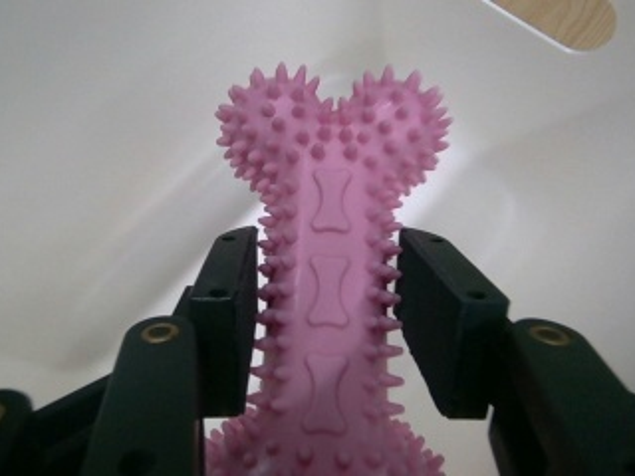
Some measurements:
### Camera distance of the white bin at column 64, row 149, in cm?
Somewhere near 16.4 cm.

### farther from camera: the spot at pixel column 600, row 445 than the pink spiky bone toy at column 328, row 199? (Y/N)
N

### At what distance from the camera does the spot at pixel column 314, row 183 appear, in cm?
Depth: 8.6 cm.

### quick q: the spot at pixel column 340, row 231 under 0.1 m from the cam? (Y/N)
Y

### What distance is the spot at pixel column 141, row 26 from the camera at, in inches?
Somewhere near 6.2 in.

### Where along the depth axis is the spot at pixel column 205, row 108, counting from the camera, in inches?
Roughly 8.5 in.

